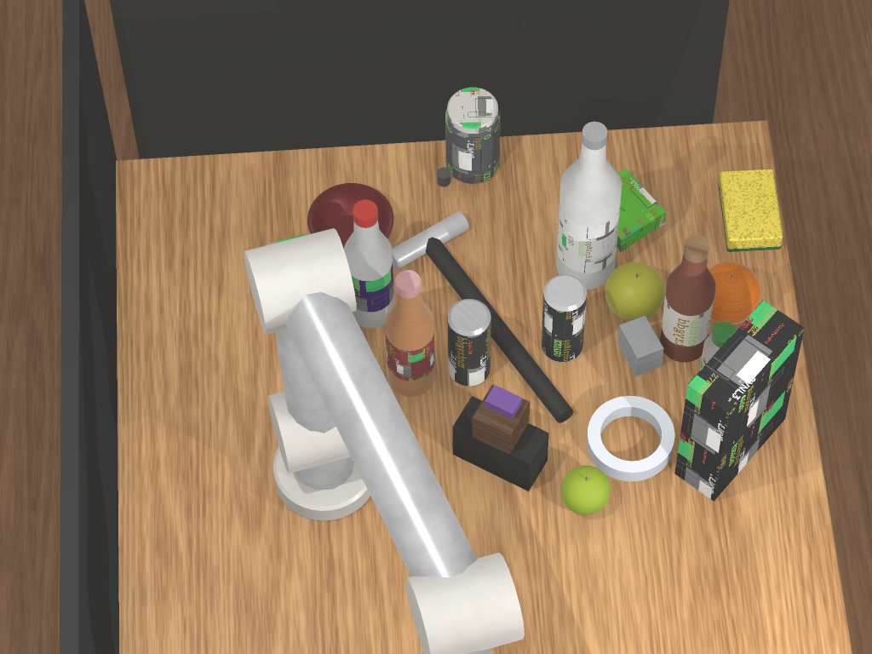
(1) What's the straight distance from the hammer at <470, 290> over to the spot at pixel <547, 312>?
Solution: 0.15 meters
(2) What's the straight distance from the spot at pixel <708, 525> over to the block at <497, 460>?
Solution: 0.27 meters
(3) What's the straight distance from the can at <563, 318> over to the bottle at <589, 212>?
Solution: 0.13 meters
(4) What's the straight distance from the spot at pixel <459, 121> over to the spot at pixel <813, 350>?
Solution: 1.26 meters
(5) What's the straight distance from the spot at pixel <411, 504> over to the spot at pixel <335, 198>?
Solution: 0.73 meters
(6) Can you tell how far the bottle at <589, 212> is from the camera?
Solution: 3.28 meters
